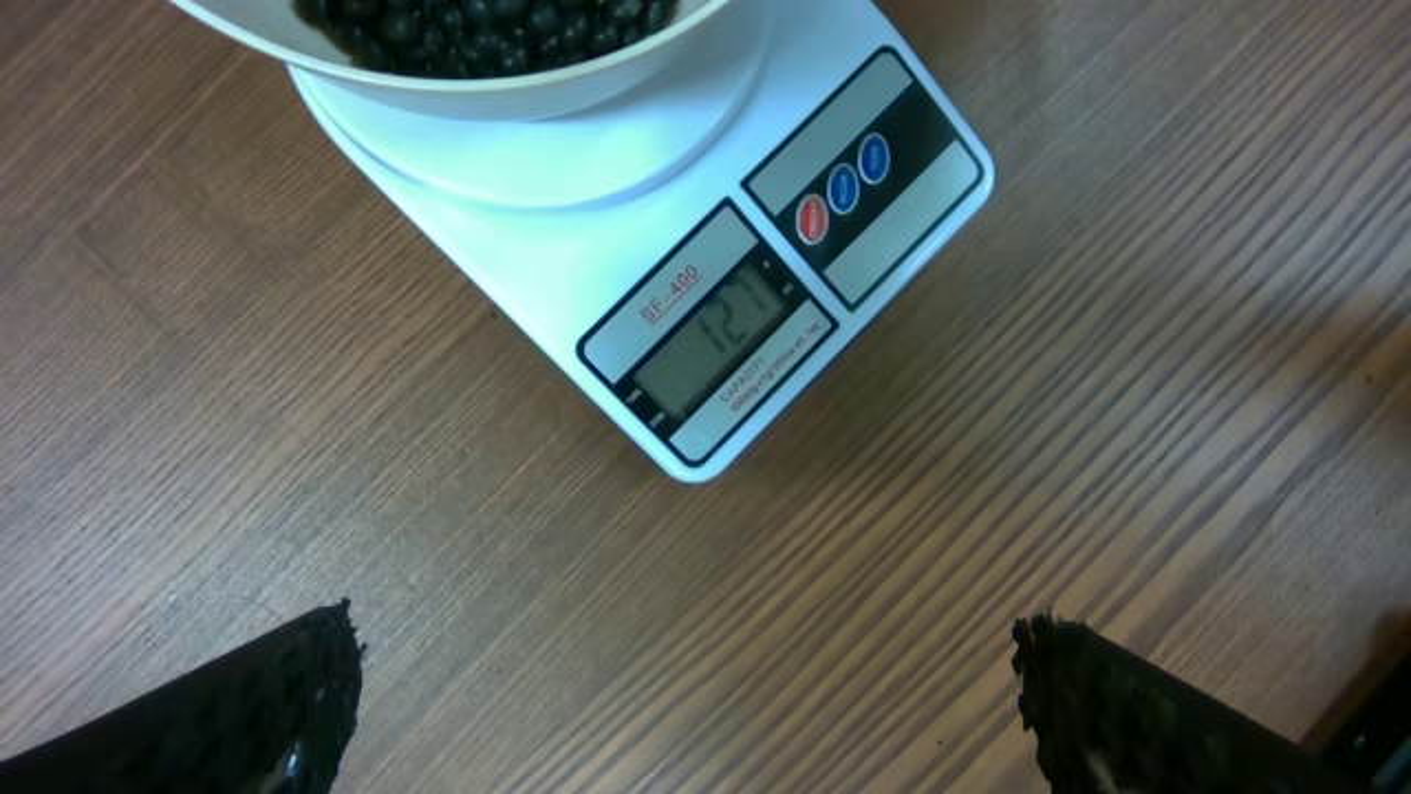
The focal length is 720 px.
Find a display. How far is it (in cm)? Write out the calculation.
Location: (697, 356)
Endpoints: (654, 401), (768, 287)
Size in pixels = sqrt((768 - 654)**2 + (401 - 287)**2) = 161 px
Actual size ~ 5.1 cm
Distance = focal length * actual size / size in pixels = 720 * 5.1 / 161 = 22.8 cm
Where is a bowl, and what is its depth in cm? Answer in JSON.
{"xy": [556, 87], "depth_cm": 14.0}
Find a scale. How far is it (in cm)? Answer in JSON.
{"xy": [693, 228], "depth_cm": 22.1}
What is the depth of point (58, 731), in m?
0.22
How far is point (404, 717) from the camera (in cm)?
23.7
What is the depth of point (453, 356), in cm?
23.5
